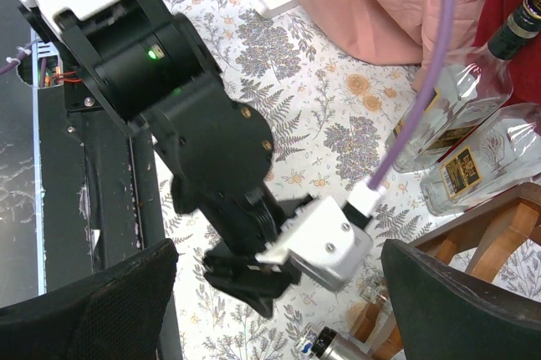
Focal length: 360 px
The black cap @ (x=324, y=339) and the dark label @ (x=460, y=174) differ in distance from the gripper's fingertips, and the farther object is the dark label.
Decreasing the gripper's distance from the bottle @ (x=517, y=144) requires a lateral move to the right.
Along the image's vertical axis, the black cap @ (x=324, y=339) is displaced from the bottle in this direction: down.
